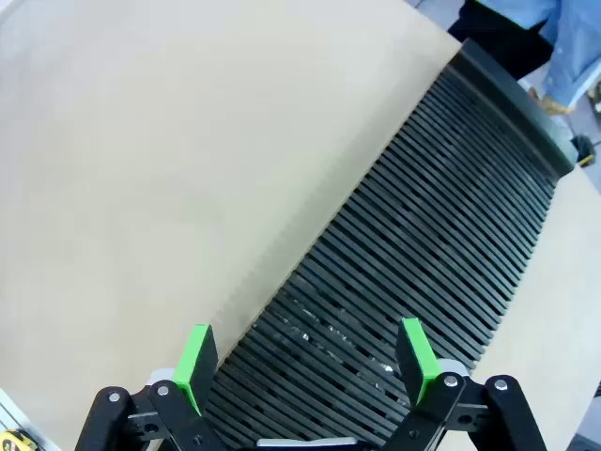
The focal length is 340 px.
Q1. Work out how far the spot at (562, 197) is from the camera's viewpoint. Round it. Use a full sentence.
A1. Looking through the camera, the spot at (562, 197) is about 32 centimetres away.

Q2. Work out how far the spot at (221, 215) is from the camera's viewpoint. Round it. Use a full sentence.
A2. Looking through the camera, the spot at (221, 215) is about 26 centimetres away.

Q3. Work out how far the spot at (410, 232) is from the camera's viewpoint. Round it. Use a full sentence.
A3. Looking through the camera, the spot at (410, 232) is about 26 centimetres away.

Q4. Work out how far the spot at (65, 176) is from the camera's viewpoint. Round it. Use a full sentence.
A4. Looking through the camera, the spot at (65, 176) is about 24 centimetres away.

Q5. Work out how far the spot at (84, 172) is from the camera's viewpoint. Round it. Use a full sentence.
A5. Looking through the camera, the spot at (84, 172) is about 24 centimetres away.

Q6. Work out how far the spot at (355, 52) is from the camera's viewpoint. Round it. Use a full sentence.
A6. Looking through the camera, the spot at (355, 52) is about 30 centimetres away.

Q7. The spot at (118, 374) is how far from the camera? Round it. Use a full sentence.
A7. The spot at (118, 374) is at a depth of 23 centimetres.

